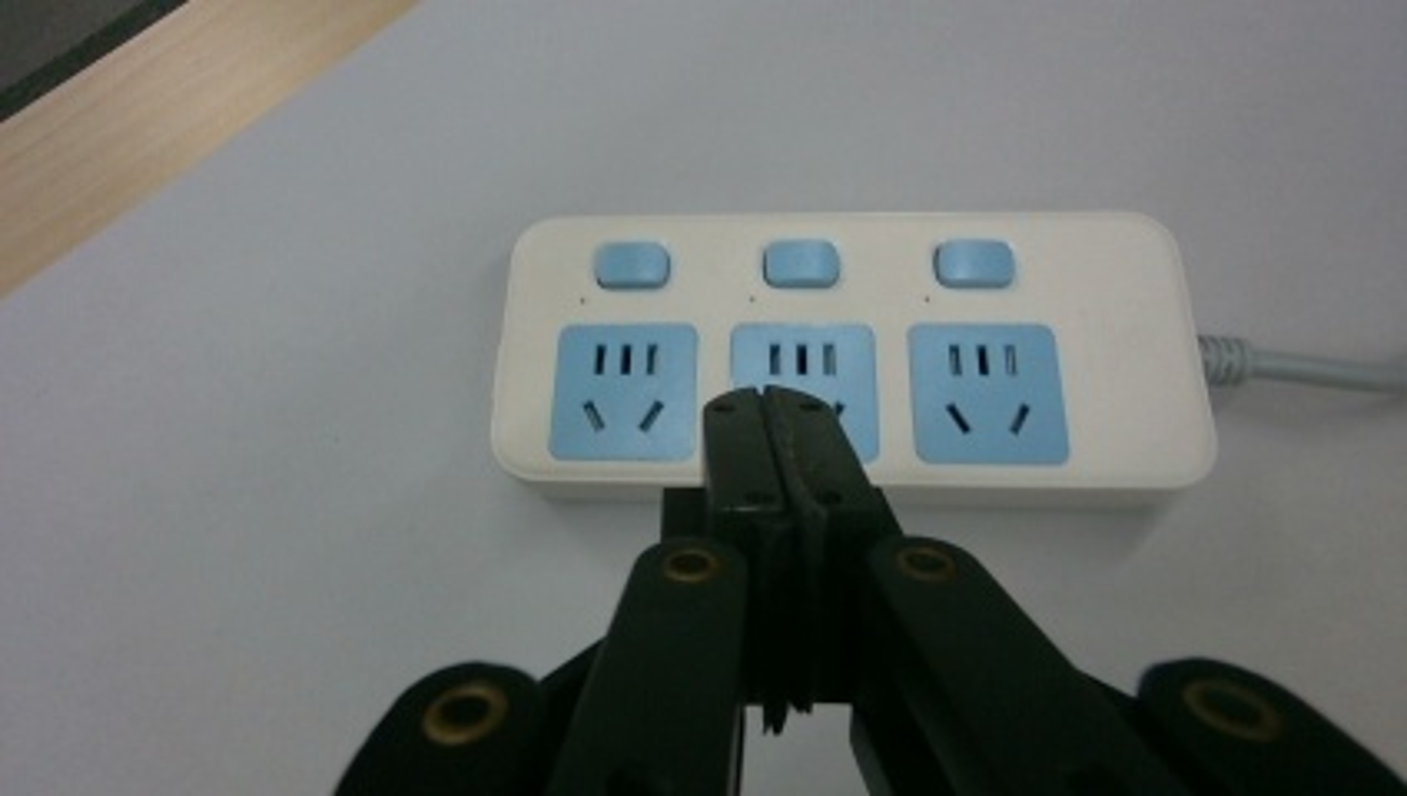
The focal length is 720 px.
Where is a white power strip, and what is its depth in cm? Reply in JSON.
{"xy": [983, 330], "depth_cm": 17.5}
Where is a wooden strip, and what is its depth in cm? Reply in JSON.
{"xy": [147, 111], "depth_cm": 26.9}
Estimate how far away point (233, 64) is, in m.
0.271
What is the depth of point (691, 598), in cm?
6.2
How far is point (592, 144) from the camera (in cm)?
23.3
